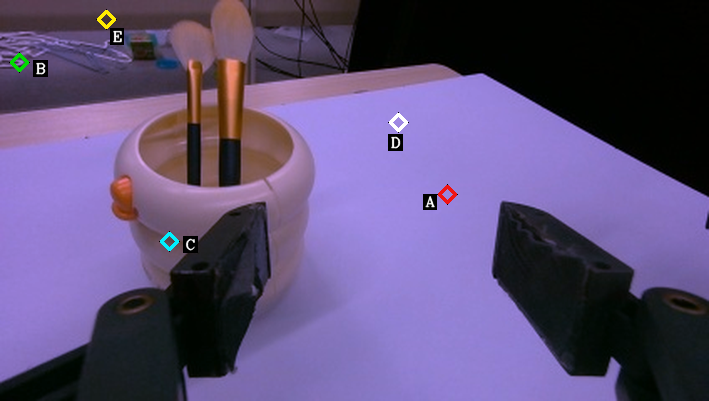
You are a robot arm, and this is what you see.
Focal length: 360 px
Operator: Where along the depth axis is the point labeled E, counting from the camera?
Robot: ~1282 millimeters
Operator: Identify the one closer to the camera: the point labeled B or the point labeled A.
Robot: the point labeled A
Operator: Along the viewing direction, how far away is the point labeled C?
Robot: ~181 millimeters
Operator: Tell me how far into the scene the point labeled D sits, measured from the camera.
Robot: ~457 millimeters
